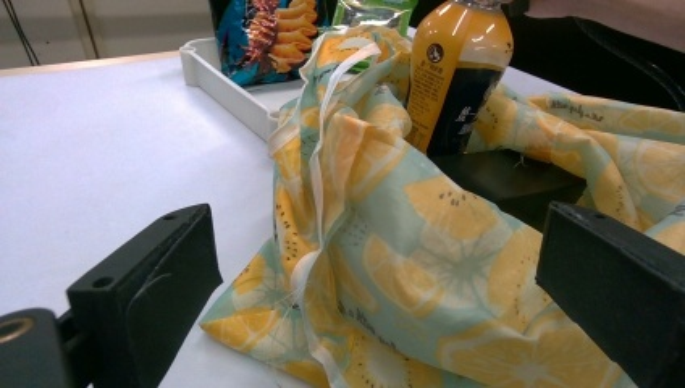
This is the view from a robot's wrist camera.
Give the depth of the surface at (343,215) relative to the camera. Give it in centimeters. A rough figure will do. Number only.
12

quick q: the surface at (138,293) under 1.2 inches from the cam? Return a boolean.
False

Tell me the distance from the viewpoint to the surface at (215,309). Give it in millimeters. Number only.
173

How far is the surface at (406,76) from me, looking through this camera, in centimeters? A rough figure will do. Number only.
24

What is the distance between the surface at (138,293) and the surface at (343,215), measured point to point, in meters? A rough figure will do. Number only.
0.07

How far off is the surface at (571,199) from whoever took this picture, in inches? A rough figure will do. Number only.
8

